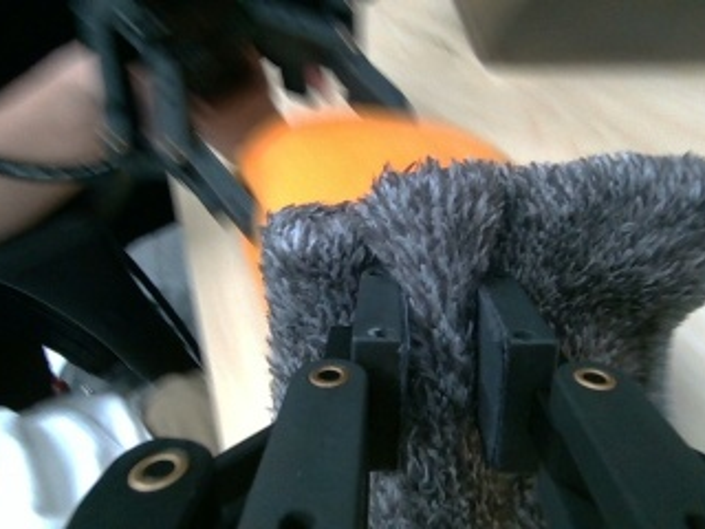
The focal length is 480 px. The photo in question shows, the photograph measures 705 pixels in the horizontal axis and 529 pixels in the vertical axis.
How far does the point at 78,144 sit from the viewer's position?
324 millimetres

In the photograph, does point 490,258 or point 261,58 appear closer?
point 490,258

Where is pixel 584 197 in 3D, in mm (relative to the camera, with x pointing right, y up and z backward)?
(43, 13, -86)

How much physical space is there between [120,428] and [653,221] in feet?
1.29

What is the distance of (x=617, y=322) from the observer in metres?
0.10

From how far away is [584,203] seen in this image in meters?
0.09

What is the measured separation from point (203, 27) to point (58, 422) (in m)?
0.32

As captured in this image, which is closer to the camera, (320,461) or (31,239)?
(320,461)

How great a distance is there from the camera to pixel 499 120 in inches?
11.96

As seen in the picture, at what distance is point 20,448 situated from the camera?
0.32 metres

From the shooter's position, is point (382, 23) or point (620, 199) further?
point (382, 23)

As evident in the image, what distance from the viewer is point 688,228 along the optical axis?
8.5cm

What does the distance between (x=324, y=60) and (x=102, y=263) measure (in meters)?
0.34

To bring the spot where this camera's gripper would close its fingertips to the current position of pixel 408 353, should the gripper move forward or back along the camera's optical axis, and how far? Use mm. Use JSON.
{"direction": "back", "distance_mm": 27}

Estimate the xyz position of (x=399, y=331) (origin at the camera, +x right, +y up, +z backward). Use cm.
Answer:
(0.8, -1.1, -7.5)

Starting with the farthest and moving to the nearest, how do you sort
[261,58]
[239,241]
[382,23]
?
[382,23] > [239,241] > [261,58]

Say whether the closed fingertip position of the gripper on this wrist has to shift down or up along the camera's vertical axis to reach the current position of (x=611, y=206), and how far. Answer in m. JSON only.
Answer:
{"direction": "up", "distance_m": 0.017}

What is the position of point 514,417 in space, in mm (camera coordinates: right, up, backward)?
(26, -24, -74)

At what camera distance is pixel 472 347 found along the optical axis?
86mm

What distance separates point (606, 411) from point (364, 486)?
0.109 ft

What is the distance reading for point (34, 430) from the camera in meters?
0.36

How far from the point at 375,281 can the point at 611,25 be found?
323 millimetres

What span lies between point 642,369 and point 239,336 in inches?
9.07

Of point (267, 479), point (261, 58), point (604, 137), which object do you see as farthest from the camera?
point (604, 137)

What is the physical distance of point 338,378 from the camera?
0.07m

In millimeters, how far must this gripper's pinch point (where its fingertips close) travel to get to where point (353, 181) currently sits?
44

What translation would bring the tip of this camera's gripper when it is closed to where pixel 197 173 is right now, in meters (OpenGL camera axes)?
(-0.072, 0.040, -0.066)
